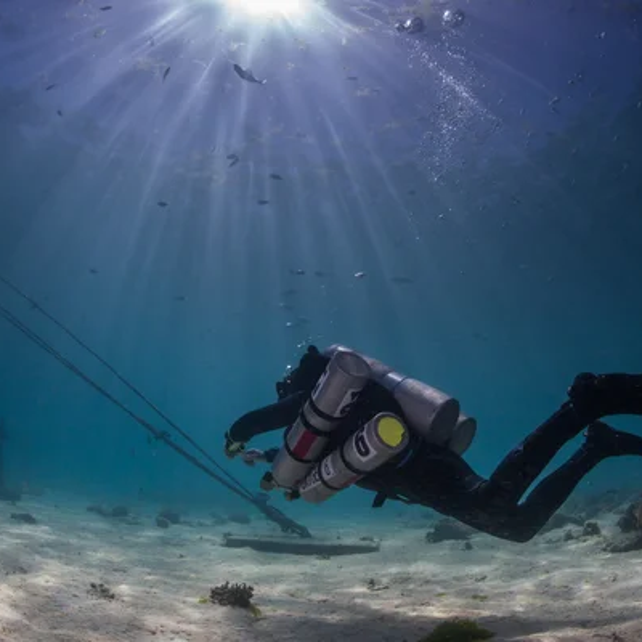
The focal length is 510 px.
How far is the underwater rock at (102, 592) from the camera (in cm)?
601.2
